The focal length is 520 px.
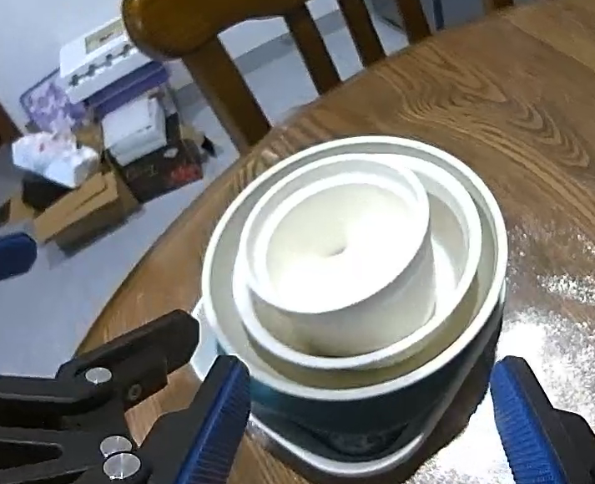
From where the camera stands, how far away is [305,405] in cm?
20.3

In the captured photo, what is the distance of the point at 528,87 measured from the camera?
1.189ft

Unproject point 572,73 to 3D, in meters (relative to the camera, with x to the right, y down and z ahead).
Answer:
(0.219, -0.138, 0.359)

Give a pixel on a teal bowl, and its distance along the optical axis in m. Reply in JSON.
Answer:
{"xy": [380, 405], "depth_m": 0.195}

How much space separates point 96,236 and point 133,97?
452mm

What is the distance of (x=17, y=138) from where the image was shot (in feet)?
5.40

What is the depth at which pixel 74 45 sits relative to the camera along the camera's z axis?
1470 millimetres

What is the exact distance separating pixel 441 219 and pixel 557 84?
0.705 feet

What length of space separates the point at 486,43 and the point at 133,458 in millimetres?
434

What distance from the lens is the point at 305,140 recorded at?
1.285ft

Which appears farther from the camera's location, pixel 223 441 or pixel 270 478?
pixel 270 478

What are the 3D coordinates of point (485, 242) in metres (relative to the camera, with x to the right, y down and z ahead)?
(0.081, 0.000, 0.213)

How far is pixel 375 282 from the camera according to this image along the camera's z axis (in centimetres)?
19.2

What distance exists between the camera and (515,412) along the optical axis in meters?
0.10

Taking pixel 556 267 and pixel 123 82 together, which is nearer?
pixel 556 267

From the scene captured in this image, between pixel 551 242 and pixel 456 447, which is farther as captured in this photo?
pixel 551 242

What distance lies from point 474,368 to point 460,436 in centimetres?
3.8

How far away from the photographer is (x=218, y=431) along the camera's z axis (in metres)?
0.10
